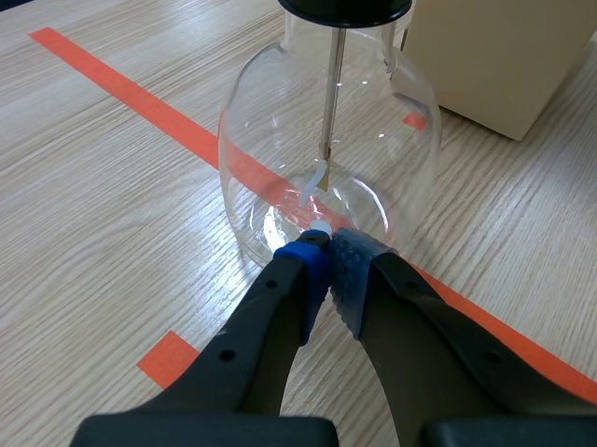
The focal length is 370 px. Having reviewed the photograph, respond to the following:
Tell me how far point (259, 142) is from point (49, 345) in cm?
13.3

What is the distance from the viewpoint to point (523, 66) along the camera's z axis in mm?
205

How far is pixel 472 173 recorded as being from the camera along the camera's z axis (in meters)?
0.223

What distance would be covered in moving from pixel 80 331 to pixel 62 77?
0.723ft

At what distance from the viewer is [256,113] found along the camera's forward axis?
0.409 feet

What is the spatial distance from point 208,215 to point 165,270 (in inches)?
1.53

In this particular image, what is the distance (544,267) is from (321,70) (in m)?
0.155

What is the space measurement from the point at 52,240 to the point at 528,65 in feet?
0.916

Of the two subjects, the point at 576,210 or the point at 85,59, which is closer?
the point at 576,210

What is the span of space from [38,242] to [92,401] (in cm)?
9.6

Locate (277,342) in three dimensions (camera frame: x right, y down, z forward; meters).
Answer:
(-0.005, 0.024, 0.081)

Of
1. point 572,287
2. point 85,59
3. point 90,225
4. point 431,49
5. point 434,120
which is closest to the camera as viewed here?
point 434,120

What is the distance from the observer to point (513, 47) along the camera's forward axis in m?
0.202

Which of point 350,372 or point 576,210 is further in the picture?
point 576,210

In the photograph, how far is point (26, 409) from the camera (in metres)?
0.148

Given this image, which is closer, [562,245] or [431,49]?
[562,245]

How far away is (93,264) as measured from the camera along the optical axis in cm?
18.7

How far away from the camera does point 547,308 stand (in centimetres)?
17.2

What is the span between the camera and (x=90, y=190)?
0.710 ft

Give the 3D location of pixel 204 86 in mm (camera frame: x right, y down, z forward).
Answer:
(-73, -110, 276)

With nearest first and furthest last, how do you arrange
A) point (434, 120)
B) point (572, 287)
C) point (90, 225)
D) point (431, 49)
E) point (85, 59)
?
point (434, 120) → point (572, 287) → point (90, 225) → point (431, 49) → point (85, 59)

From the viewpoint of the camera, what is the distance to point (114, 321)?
0.169 m

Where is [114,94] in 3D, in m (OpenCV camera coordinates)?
(-0.139, -0.102, 0.270)
